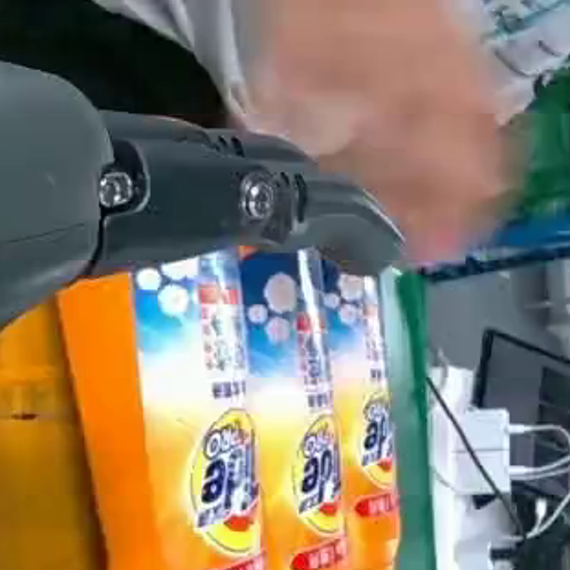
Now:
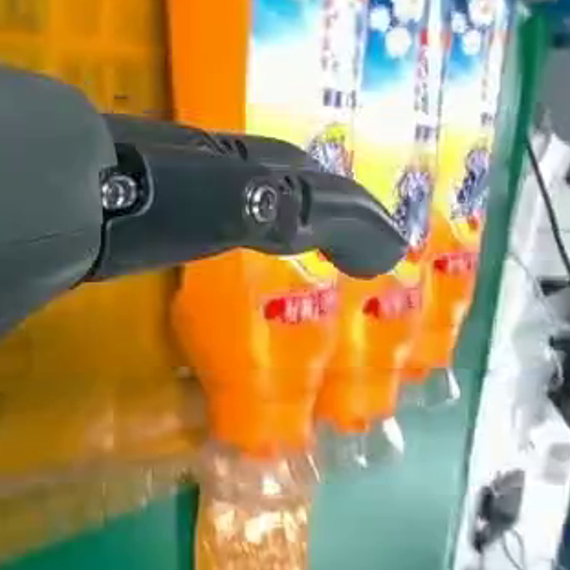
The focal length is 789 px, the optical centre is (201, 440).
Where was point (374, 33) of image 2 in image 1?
[254, 326]
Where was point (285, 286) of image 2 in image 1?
[205, 565]
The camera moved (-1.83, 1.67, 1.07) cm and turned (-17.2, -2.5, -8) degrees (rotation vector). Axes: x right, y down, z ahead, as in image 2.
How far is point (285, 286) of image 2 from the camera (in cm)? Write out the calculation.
In image 1: (205, 565)
Lens distortion: small
With the camera's turn undone = (205, 565) rotated by (17.2, 2.5, 8) degrees = (239, 329)
Parallax in x = 239 − 285 = -46 px
Pixels from centre = 239 − 201 = 38 px
Depth = (focal length × move right − pixels from centre × move ahead) ÷ parallax = (789 × (-1.83) − 38 × 1.07) ÷ (-46) = (-1443.87 − 40.66) ÷ (-46) = -1484.53 ÷ (-46) = 32.3 cm
